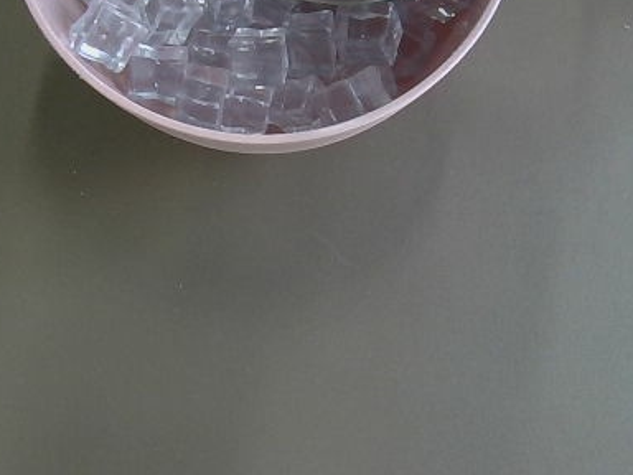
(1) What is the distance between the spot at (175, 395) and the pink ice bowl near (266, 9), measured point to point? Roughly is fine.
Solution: about 19 cm
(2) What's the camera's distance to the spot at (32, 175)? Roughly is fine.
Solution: about 39 cm
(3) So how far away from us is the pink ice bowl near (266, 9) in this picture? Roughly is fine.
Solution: about 33 cm
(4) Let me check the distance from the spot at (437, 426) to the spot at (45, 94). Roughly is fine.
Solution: about 26 cm
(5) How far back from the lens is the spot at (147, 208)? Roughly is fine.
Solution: about 39 cm
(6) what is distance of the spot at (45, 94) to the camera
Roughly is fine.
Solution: about 40 cm
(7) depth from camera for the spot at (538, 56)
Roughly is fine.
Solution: about 40 cm
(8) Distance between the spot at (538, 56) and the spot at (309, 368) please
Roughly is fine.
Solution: about 20 cm
